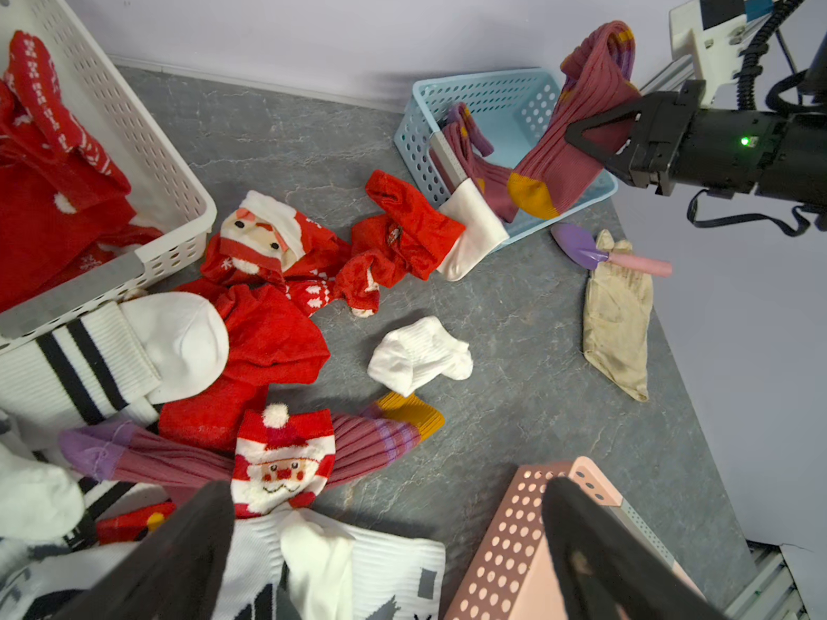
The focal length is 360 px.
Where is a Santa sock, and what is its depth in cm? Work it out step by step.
Pixel: (283, 445)
Edges: (235, 457), (331, 469)
Size in the image = sqrt((331 - 235)**2 + (469 - 457)**2) = 97 px
True size ~ 7.5 cm
Distance from the camera = focal length * true size / size in the image = 360 * 7.5 / 97 = 27.8 cm
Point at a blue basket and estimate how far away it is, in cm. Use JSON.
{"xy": [511, 98], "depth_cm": 56.7}
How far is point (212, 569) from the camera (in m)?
0.09
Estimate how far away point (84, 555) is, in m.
0.23
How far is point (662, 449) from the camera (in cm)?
51.7
